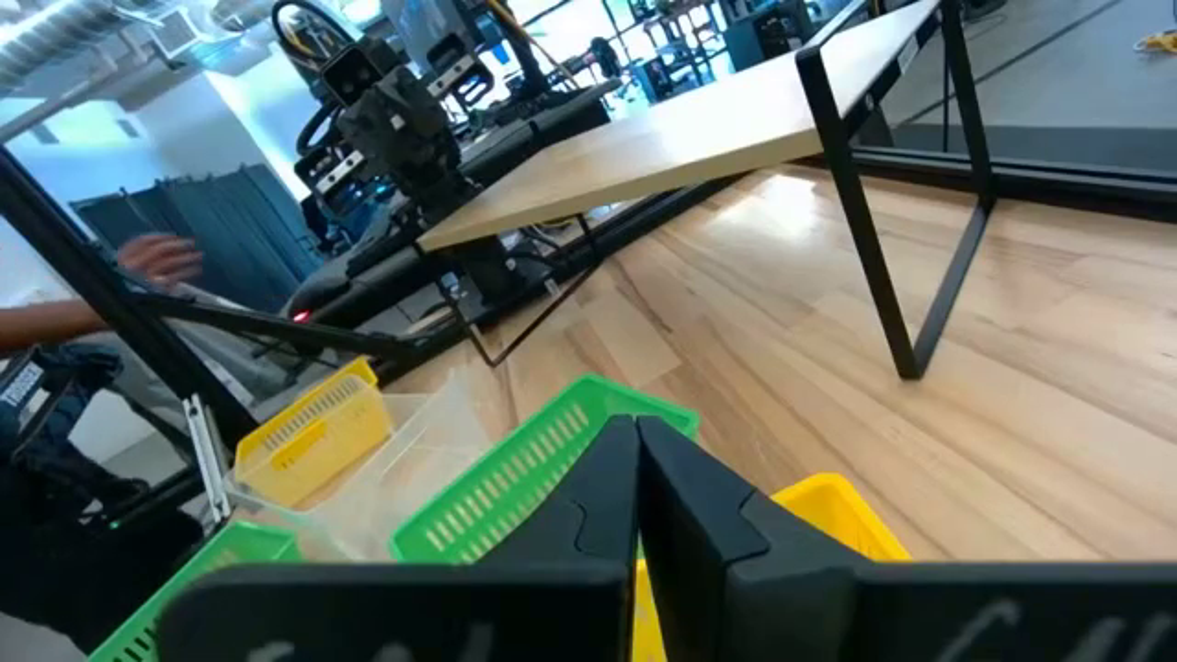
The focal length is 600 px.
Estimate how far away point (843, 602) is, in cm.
3.8
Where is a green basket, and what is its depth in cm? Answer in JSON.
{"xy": [251, 543], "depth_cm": 43.9}
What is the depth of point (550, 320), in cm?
64.8
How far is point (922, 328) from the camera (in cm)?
34.4
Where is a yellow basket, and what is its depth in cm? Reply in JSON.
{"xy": [333, 425], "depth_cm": 57.1}
